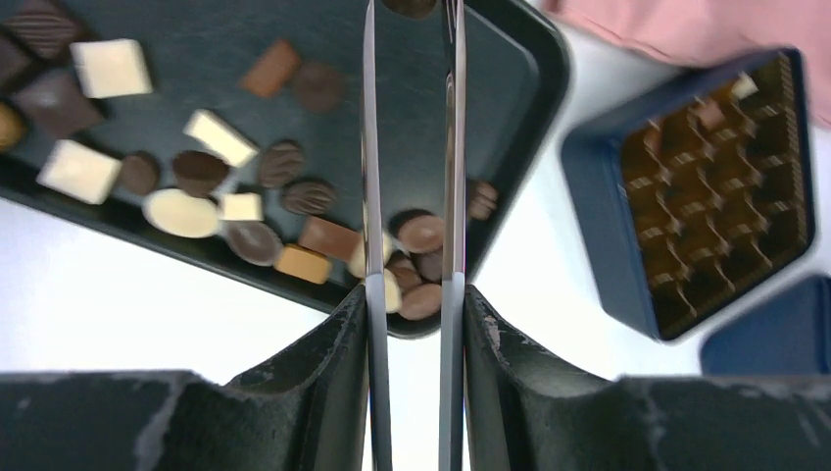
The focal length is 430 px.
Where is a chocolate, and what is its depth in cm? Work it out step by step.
Pixel: (200, 169)
Edges: (180, 188), (212, 155)
Apparent span = sqrt((212 - 180)^2 + (188 - 155)^2) = 46 px
True span ≈ 2.7 cm
Distance = focal length * true span / apparent span = 430 * 2.7 / 46 = 25.2 cm
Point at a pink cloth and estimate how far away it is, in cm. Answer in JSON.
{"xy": [691, 33], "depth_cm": 31.4}
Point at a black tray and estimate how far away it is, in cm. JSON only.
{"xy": [203, 38], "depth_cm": 24.3}
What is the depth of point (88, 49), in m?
0.21
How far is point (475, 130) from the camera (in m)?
0.31
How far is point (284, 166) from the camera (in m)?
0.26
